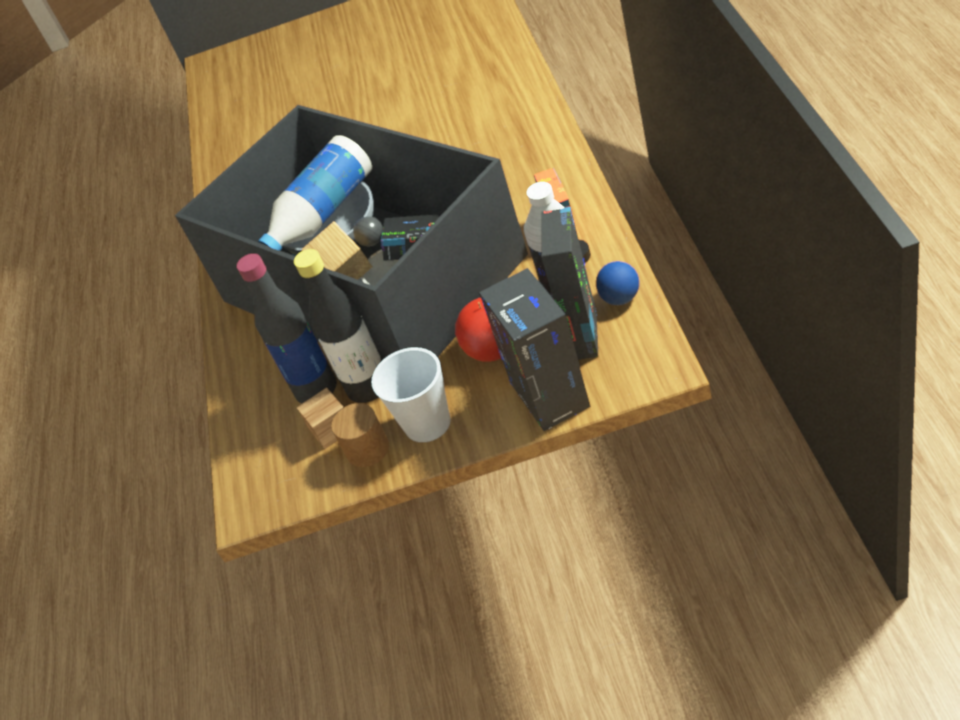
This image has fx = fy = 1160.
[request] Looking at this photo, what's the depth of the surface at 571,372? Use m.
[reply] About 1.36 meters.
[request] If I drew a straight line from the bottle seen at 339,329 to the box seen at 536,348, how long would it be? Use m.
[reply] About 0.26 meters.
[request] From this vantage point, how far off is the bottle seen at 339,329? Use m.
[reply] About 1.41 meters.
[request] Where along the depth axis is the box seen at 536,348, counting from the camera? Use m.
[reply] About 1.31 meters.
